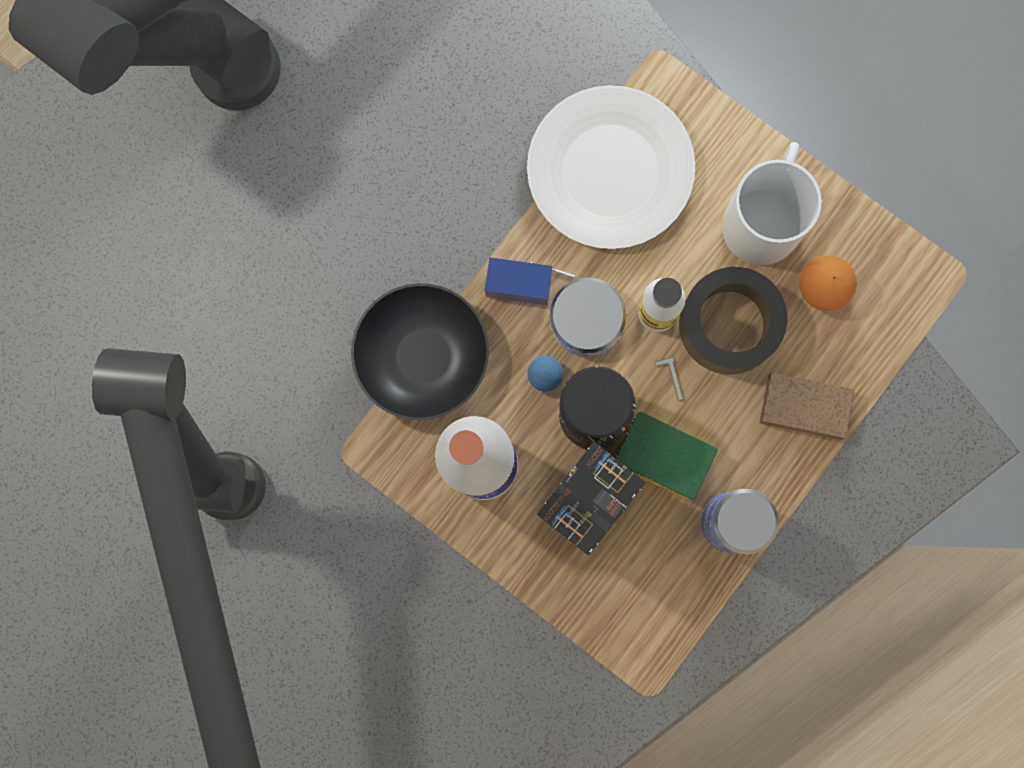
The can located at (587, 317) appears at a camera distance of 139 centimetres.
The mug located at (771, 210) appears at a camera distance of 143 centimetres.
The jar located at (596, 407) appears at a camera distance of 126 centimetres.
